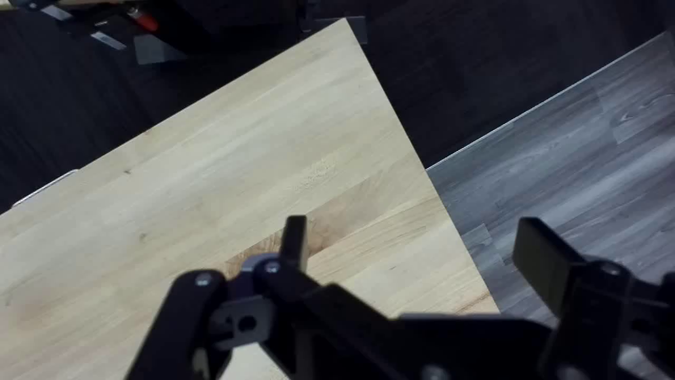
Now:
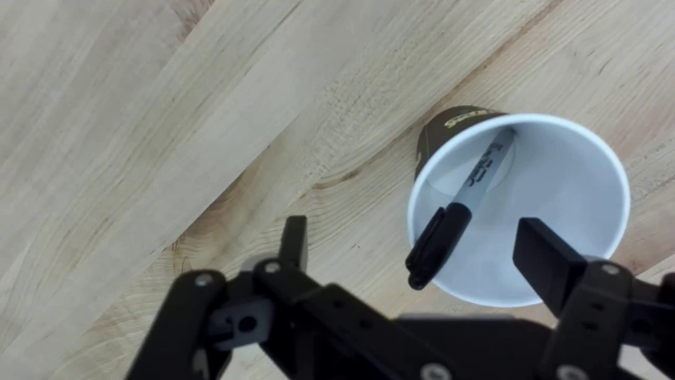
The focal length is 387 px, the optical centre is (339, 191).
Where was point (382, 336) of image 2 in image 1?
on the gripper
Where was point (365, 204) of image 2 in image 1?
out of view
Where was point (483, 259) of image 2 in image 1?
out of view
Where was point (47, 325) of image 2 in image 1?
out of view
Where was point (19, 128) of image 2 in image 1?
[42, 358]
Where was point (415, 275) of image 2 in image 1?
moved
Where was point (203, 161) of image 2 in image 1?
out of view
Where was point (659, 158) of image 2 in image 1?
out of view
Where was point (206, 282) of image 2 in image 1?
on the gripper
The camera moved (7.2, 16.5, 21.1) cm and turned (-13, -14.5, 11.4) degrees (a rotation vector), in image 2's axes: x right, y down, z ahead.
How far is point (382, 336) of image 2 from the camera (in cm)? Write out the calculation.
Same point in image 1: it moves with the camera, so can't triangulate
Estimated depth ≈ 8.0 cm
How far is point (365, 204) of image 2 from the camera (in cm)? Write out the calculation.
Same point in image 1: out of view, so can't triangulate
Estimated depth ≈ 28.3 cm
